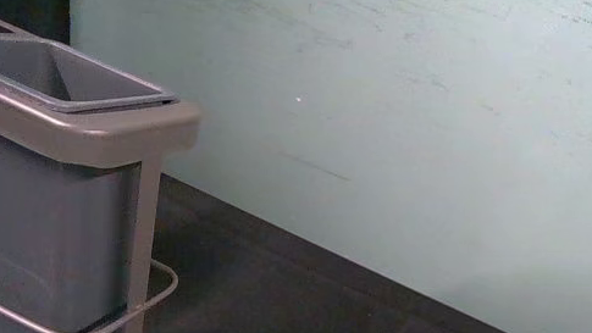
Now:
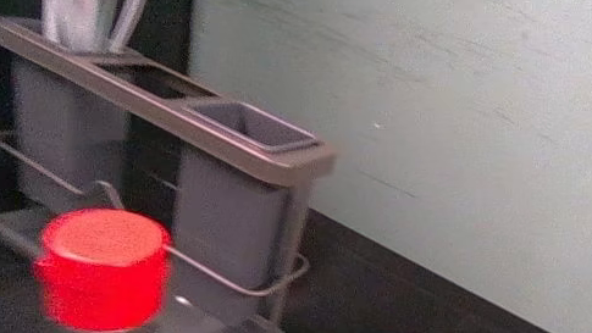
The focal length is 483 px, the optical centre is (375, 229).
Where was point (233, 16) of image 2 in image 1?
out of view
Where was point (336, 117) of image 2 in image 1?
[251, 91]
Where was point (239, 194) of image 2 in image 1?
[31, 184]
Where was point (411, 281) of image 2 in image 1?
[340, 281]
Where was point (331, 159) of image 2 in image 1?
[192, 124]
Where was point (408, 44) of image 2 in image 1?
[329, 3]
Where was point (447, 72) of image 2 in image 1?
[375, 35]
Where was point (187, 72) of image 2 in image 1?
[69, 40]
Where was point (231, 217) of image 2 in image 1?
[25, 222]
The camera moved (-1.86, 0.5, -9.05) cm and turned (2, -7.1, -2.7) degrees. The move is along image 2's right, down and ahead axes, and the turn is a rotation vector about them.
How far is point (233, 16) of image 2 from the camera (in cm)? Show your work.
In image 1: out of view, so can't triangulate
Depth by eye: about 88.6 cm
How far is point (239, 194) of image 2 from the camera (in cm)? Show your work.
In image 1: (31, 184)
Lens distortion: small
Corrected for the turn = (31, 184) rotated by (-2, 7.1, 2.7) degrees = (117, 190)
Shift in x = 117 - 239 = -122 px
Pixels from centre = 117 - 375 = -258 px
Depth = (focal length * move right - pixels from centre * move ahead) / shift = (483 * (-1.86) - (-258) * (-9.05)) / (-122) = (-898.38 - 2334.9) / (-122) = -3233.28 / (-122) = 26.5 cm
